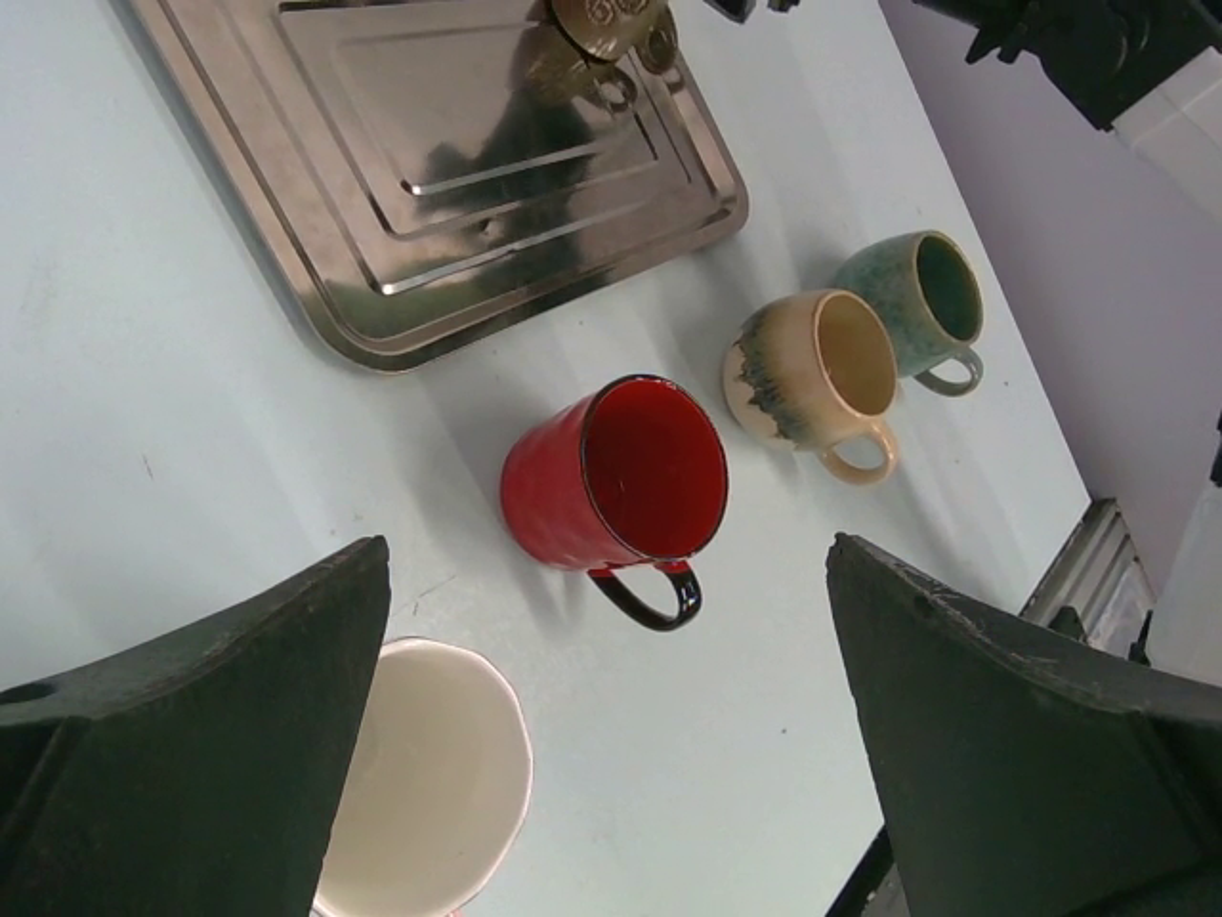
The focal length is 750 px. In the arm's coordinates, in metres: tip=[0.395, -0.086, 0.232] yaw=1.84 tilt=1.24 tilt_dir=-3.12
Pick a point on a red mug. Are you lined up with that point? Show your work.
Red mug: at (613, 486)
Spot straight below the gripper: (320, 625)
Offset right in the image ≈ 0.150 m
Offset up in the image ≈ 0.082 m
Image right, in the arm's axes = (cos(yaw), sin(yaw)) = (cos(1.84), sin(1.84)) = (-0.266, 0.964)
Image up, in the arm's axes = (-sin(yaw), cos(yaw)) = (-0.964, -0.266)
Move = offset right * image right + offset up * image up = 0.150 * (-0.266, 0.964) + 0.082 * (-0.964, -0.266) = (-0.119, 0.123) m
New position = tip + move = (0.395, -0.086) + (-0.119, 0.123) = (0.276, 0.037) m
Length of the move = sqrt((-0.119)^2 + 0.123^2) = 0.171 m
Lined up (within 0.02 m)? 0.171 >= 0.02, so no
